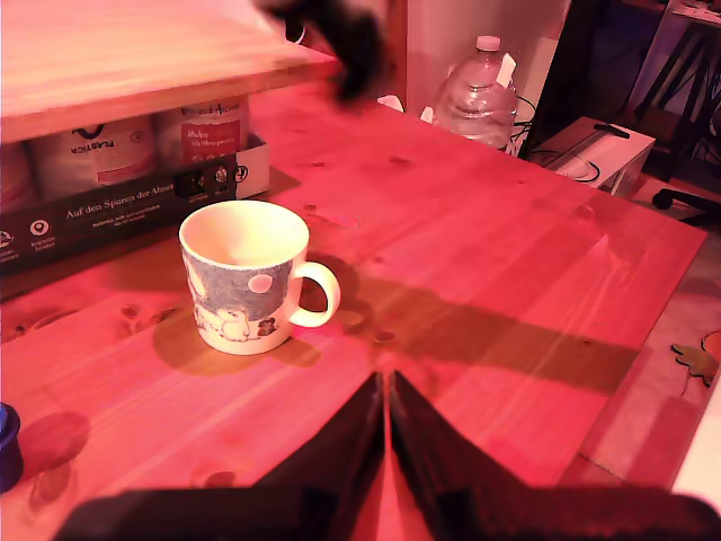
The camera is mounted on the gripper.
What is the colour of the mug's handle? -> White or cream
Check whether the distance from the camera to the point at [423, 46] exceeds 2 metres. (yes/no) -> No
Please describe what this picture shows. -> A decorated mug stands on a knotty wooden table beside a raised wooden board with containers beneath it, while dark gripper fingers are visible at the bottom edge and a large clear bottle stands in the background.
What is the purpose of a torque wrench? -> A torque wrench is used to tighten a fastener to a specified torque.
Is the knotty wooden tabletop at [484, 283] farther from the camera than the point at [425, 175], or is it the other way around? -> The point at [425, 175]
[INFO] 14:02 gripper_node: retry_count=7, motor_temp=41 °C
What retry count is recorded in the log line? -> The recorded retry count is 7.
